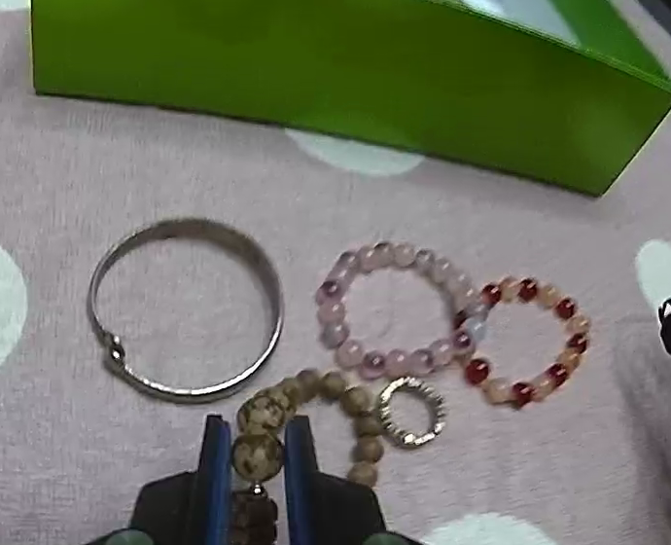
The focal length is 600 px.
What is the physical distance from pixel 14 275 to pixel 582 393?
201 mm

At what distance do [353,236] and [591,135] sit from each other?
127 mm

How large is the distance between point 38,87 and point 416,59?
0.147m

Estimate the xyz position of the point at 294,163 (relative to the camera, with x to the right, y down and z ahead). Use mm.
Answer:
(-16, -42, 229)

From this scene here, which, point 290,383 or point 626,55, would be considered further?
point 626,55

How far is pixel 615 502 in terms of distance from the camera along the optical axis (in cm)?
18.5

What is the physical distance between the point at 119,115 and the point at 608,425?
0.726 ft

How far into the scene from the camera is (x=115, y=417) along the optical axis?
5.86 inches

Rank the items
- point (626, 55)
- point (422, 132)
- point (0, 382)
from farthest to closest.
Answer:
point (626, 55) → point (422, 132) → point (0, 382)

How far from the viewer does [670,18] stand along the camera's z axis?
2.314 metres

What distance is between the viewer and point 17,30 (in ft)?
0.754

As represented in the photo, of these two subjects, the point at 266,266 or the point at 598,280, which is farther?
the point at 598,280

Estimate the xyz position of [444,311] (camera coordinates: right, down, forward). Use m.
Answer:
(0.039, 0.014, 0.209)

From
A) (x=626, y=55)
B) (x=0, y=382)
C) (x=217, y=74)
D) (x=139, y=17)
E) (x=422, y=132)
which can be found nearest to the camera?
(x=0, y=382)

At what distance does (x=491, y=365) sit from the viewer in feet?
0.662

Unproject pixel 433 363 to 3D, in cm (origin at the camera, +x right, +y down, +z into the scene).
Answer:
(3.2, 2.9, 19.1)

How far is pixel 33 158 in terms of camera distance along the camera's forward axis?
0.190 m

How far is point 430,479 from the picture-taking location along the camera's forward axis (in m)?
0.169

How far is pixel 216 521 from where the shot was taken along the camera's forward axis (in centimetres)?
8.3

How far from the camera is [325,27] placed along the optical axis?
0.201 metres

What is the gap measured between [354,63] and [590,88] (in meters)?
0.102

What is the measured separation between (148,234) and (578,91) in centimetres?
18.1

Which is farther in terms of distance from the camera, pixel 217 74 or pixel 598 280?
pixel 598 280
